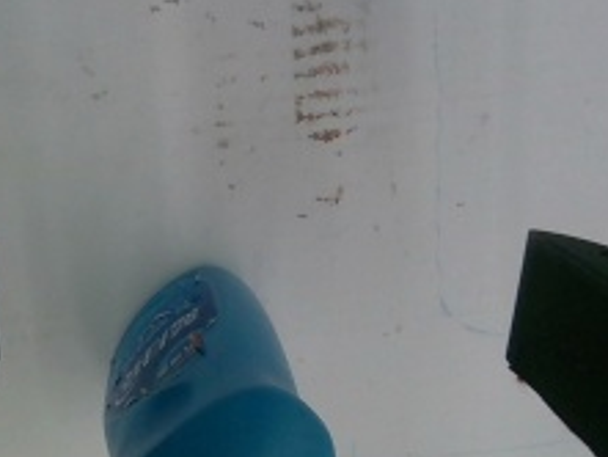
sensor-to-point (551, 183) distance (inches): 14.2
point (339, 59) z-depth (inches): 12.6
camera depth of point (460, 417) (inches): 14.6
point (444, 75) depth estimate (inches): 13.2
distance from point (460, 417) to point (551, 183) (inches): 5.6
